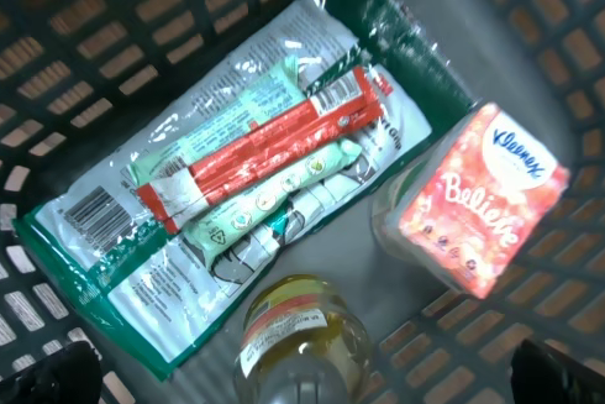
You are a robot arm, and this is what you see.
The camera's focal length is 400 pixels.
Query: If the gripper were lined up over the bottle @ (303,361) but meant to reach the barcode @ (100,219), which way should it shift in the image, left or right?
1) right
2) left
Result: 2
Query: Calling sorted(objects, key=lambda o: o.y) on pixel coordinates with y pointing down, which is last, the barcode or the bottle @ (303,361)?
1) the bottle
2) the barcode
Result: 1
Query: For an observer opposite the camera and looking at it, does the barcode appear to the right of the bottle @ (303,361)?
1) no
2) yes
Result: 2
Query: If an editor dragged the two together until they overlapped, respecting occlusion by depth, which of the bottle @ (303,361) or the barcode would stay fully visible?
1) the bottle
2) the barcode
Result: 1
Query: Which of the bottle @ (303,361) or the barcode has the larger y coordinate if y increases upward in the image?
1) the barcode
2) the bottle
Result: 1
